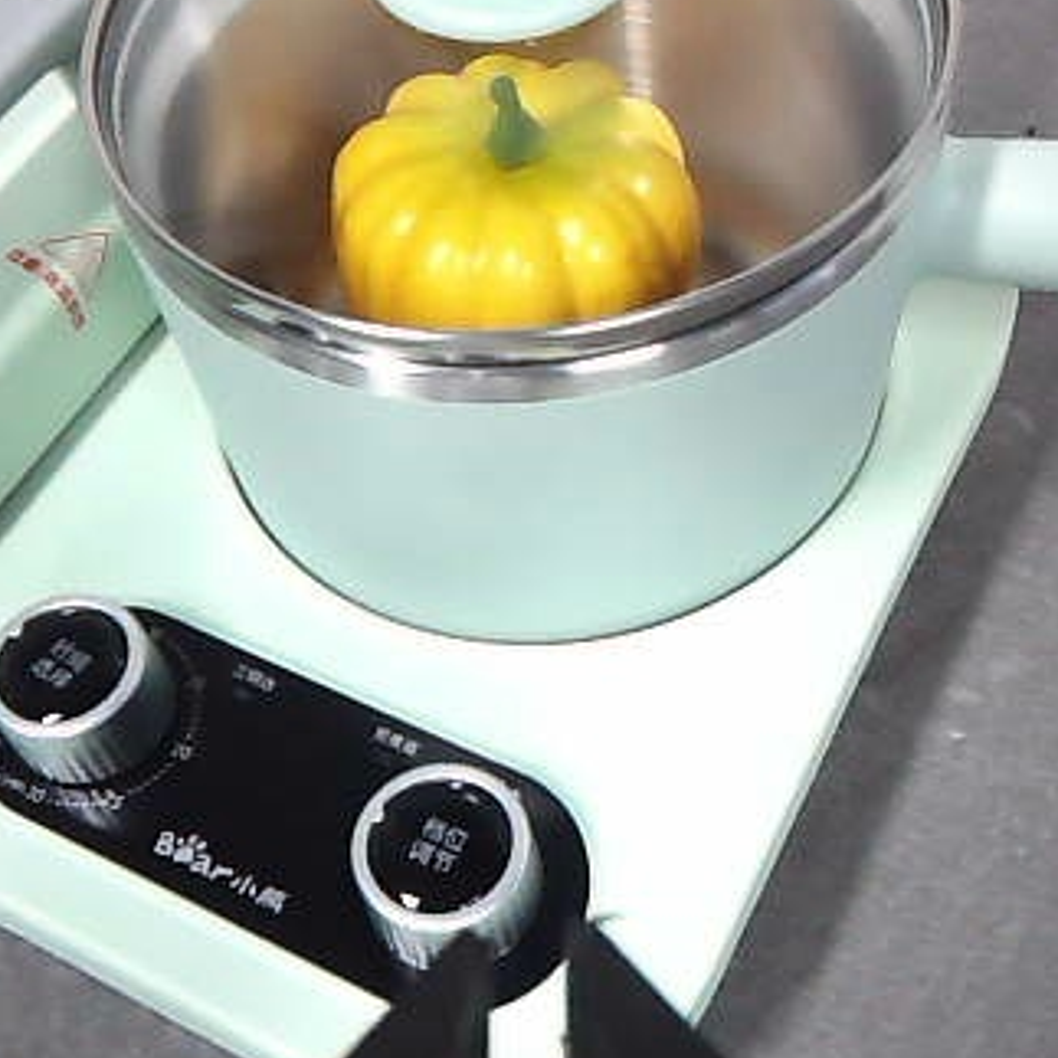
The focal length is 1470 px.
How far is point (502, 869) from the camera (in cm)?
26.2
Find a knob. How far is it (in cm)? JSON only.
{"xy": [440, 843], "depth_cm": 26.5}
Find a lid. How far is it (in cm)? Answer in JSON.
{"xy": [791, 8], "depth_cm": 28.7}
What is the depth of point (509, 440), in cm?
24.6
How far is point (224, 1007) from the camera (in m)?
0.271
